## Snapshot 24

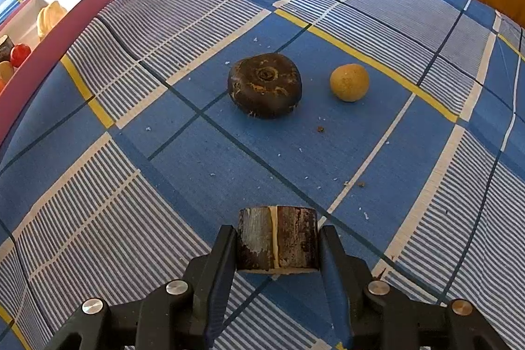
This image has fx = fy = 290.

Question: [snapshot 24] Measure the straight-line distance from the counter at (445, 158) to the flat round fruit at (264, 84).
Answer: The flat round fruit at (264, 84) lies at a distance from the counter at (445, 158) of about 119 millimeters.

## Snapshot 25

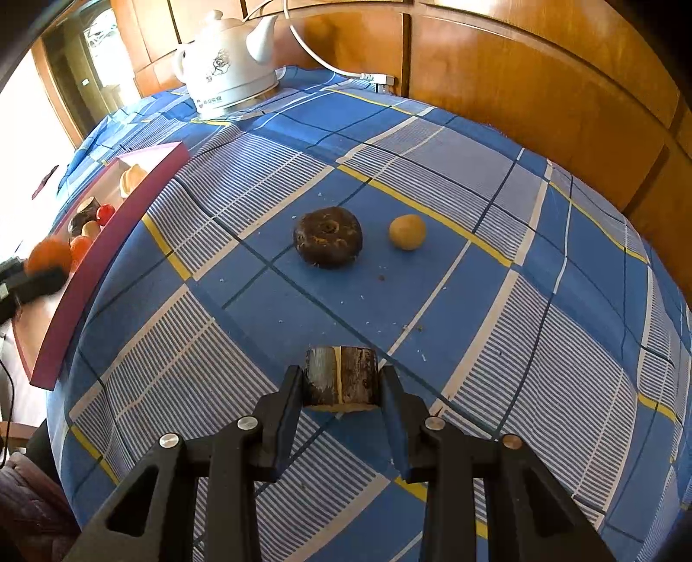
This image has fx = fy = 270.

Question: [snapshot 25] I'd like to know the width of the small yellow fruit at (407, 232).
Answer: Measured across, the small yellow fruit at (407, 232) comes to 26 millimeters.

